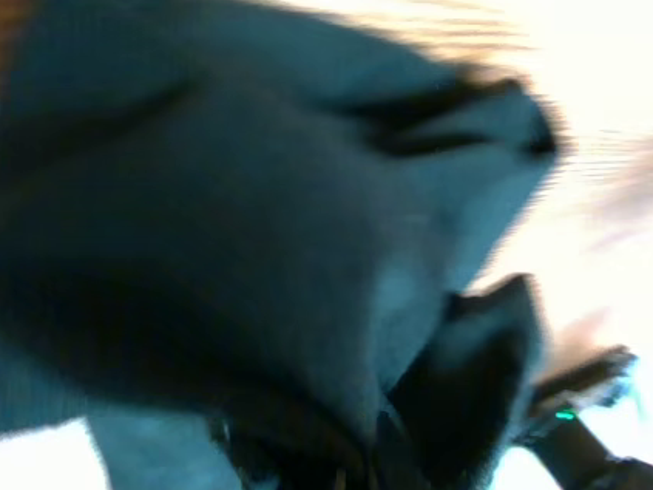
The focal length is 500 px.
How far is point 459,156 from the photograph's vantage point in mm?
158

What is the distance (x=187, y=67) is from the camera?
13.4 centimetres

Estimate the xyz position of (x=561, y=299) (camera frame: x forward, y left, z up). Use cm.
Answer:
(37.4, -18.1, -4.2)

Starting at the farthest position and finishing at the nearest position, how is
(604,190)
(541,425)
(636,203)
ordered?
(541,425) → (636,203) → (604,190)

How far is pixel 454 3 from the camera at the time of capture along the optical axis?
0.545ft

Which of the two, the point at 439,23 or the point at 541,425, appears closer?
the point at 439,23

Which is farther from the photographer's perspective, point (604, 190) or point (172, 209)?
point (604, 190)

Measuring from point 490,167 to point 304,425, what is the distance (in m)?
0.12

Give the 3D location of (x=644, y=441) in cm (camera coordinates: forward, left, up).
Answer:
(97.8, -65.5, -40.4)

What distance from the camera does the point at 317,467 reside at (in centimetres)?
6.7

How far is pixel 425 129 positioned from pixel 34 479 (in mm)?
230

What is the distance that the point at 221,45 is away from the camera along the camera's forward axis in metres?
0.14

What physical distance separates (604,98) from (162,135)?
0.21 m

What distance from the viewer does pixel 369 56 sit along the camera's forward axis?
0.515 feet

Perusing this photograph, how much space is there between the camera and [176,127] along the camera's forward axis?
0.13 metres

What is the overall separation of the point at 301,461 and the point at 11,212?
89 millimetres

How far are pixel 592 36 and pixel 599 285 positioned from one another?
24.9cm

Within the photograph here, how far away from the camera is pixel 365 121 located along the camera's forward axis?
161 mm

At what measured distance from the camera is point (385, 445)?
7.3 cm

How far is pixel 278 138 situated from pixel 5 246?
0.07 meters

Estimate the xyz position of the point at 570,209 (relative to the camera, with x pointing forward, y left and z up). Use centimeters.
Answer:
(29.1, -14.6, 2.1)

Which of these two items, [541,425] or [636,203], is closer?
[636,203]

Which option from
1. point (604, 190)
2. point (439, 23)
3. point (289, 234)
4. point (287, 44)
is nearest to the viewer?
point (289, 234)
